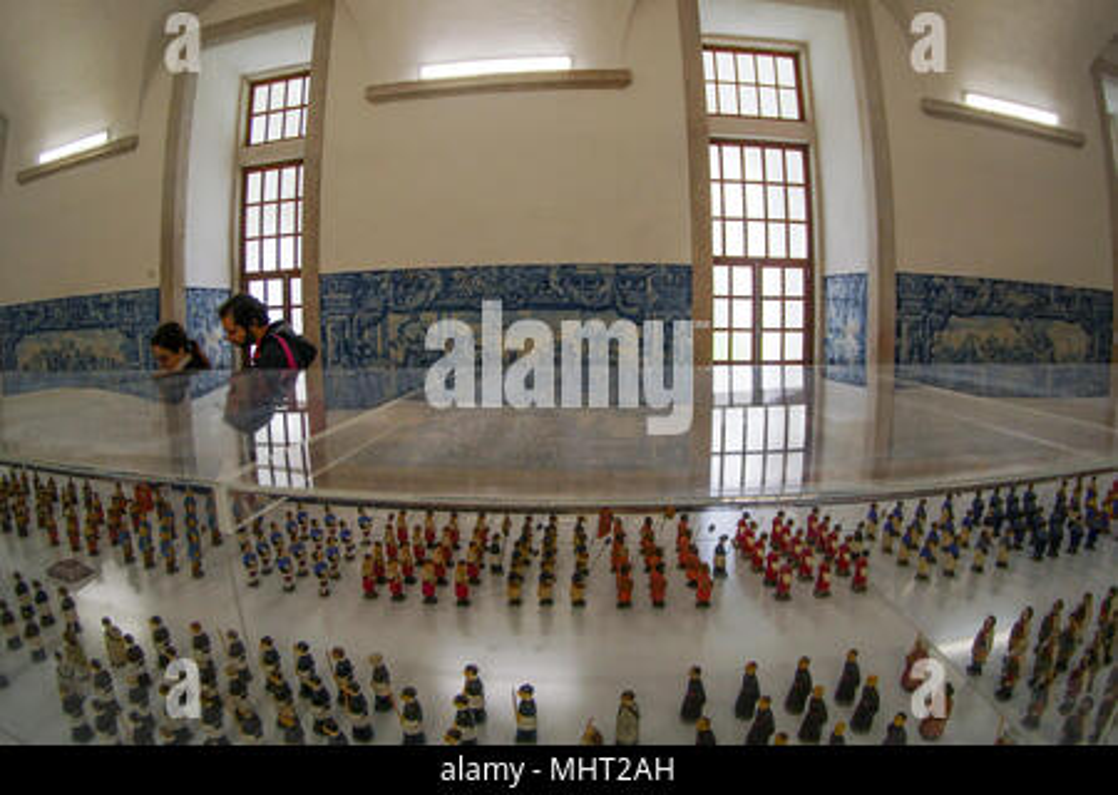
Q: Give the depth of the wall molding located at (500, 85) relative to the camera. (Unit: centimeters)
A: 495.4
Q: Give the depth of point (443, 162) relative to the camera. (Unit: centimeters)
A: 504.6
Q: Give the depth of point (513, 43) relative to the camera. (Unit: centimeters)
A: 490.2
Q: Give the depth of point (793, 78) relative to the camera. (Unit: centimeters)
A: 540.7
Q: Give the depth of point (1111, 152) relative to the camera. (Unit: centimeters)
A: 474.5
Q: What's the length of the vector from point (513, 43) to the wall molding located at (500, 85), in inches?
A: 14.1
